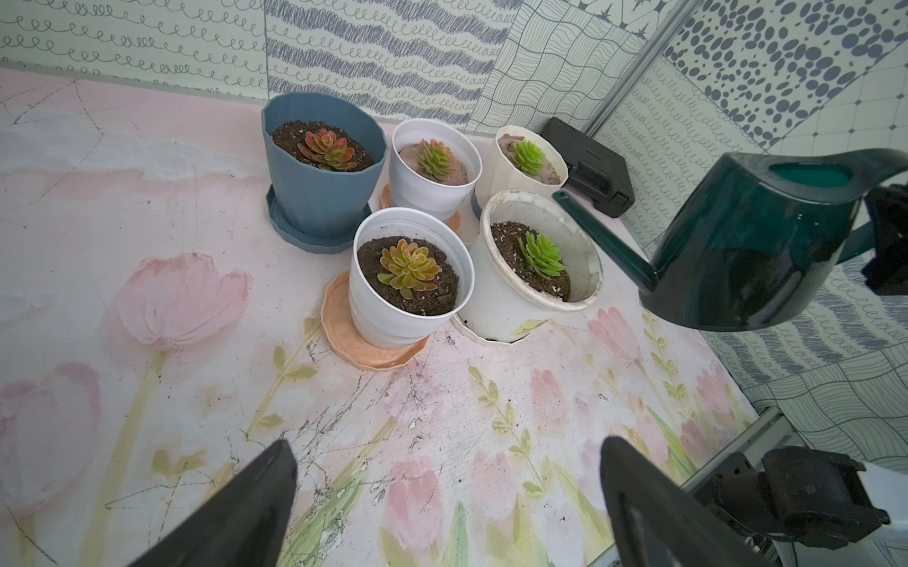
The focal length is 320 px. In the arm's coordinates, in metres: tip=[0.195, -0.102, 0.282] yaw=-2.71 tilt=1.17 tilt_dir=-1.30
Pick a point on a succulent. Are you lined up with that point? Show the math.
Succulent: at (408, 262)
Where the gripper would land if lowered straight down: (347, 515)
Offset right in the image ≈ 0.011 m
Offset up in the image ≈ 0.191 m
Image right, in the arm's axes = (cos(yaw), sin(yaw)) = (cos(-2.71), sin(-2.71)) = (-0.908, -0.418)
Image up, in the arm's axes = (-sin(yaw), cos(yaw)) = (0.418, -0.908)
Move = offset right · image right + offset up · image up = 0.011 · (-0.908, -0.418) + 0.191 · (0.418, -0.908) = (0.070, -0.178) m
Target = tip + move = (0.195, -0.102) + (0.070, -0.178) = (0.265, -0.280) m
Length of the move = √(0.070² + (-0.178)²) = 0.191 m
Lined up (within 0.02 m)? 0.191 ≥ 0.02, so no
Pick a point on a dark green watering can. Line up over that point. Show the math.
Dark green watering can: at (758, 237)
Where the gripper would land if lowered straight down: (347, 515)
Offset right in the image ≈ 0.278 m
Offset up in the image ≈ 0.173 m
Image right, in the arm's axes = (cos(yaw), sin(yaw)) = (cos(-2.71), sin(-2.71)) = (-0.908, -0.418)
Image up, in the arm's axes = (-sin(yaw), cos(yaw)) = (0.418, -0.908)
Move = offset right · image right + offset up · image up = 0.278 · (-0.908, -0.418) + 0.173 · (0.418, -0.908) = (-0.180, -0.273) m
Target = tip + move = (0.195, -0.102) + (-0.180, -0.273) = (0.015, -0.375) m
Length of the move = √((-0.180)² + (-0.273)²) = 0.327 m
Lined up before moving (within 0.02 m)? 0.327 ≥ 0.02, so no
